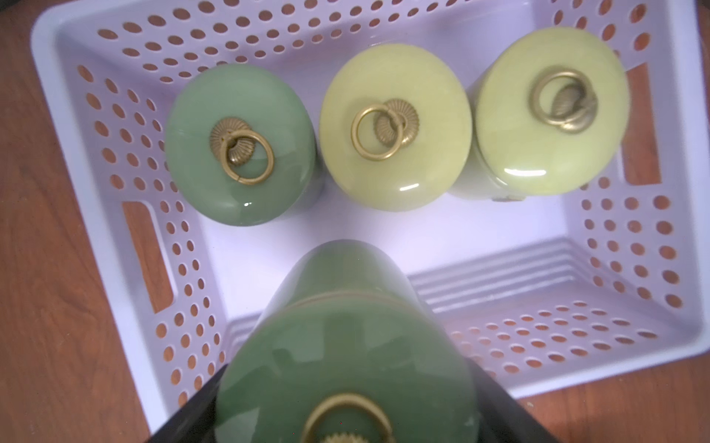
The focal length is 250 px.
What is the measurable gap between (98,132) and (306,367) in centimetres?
19.0

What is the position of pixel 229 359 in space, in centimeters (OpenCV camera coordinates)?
(-10.6, 10.9, 21.9)

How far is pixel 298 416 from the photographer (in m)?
0.06

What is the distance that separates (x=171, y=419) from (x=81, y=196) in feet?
0.48

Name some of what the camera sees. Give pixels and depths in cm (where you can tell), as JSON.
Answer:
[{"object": "lighter green canister", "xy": [239, 146], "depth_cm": 12.4}, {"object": "basket", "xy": [50, 96]}]

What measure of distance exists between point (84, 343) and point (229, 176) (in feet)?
0.80

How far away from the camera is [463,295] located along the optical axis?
8.86 inches

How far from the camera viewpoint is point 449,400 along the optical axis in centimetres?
6.8

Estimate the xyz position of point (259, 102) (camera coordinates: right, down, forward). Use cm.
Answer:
(-4.7, -6.0, 12.8)

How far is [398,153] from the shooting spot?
0.415ft

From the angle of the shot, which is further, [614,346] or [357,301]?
[614,346]

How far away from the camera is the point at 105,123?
0.15 m

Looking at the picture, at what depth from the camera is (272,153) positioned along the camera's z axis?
12.7 cm

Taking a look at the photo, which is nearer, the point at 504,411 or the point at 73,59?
the point at 504,411

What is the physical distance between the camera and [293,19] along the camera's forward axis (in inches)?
6.60

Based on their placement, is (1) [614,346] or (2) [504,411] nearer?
(2) [504,411]

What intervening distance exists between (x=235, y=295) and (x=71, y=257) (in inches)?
5.98

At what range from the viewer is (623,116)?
5.12 inches
